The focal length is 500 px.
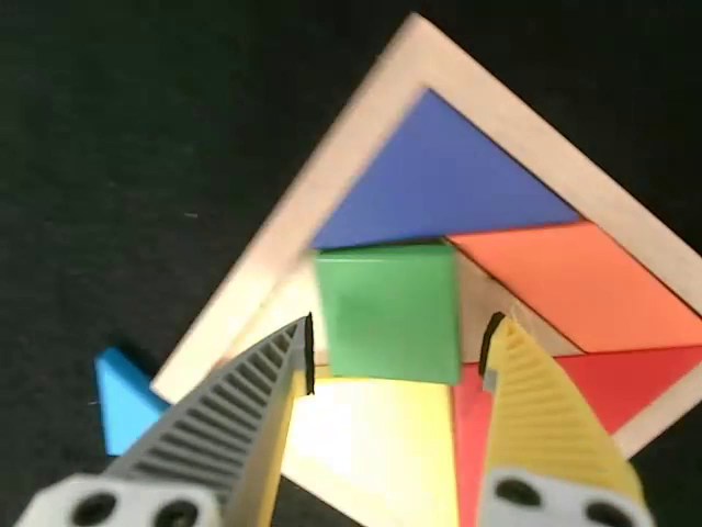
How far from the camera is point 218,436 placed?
86 mm

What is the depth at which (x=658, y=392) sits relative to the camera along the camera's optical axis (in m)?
0.135

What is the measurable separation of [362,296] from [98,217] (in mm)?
75

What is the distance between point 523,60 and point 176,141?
8.6 cm

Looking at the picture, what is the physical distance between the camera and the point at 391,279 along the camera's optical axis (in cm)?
11.8

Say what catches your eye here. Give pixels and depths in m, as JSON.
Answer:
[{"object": "square wooden tray", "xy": [330, 165], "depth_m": 0.121}, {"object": "green square", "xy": [386, 313], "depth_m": 0.121}, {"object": "small light blue triangle", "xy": [124, 401], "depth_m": 0.145}, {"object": "yellow triangle", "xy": [368, 434], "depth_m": 0.148}, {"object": "red triangle", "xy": [614, 379], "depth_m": 0.134}]

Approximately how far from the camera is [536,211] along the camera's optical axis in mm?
121

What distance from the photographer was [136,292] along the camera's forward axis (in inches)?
5.58

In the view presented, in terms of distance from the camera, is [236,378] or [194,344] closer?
[236,378]

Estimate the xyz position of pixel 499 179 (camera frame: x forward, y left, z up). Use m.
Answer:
(0.119, -0.038, 0.018)

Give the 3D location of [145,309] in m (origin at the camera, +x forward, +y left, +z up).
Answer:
(0.143, 0.055, -0.015)

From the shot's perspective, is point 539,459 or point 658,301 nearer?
point 539,459

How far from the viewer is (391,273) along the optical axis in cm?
11.8

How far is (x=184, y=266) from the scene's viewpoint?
0.138m

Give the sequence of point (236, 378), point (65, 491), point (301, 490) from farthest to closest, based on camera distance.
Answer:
point (301, 490) > point (236, 378) > point (65, 491)

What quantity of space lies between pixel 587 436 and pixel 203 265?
0.100m

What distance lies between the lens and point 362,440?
149mm

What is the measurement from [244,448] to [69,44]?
0.104m
